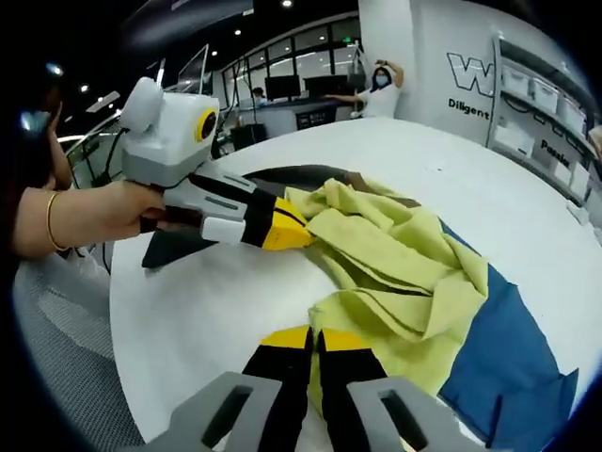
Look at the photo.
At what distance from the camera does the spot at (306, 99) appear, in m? 2.192 metres.
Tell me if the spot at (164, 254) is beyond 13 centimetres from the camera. Yes.
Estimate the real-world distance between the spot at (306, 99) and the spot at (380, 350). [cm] 281.0 centimetres.
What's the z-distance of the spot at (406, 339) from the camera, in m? 0.109 metres.
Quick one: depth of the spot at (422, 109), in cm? 182.2 centimetres.
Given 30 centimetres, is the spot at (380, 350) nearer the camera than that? Yes.
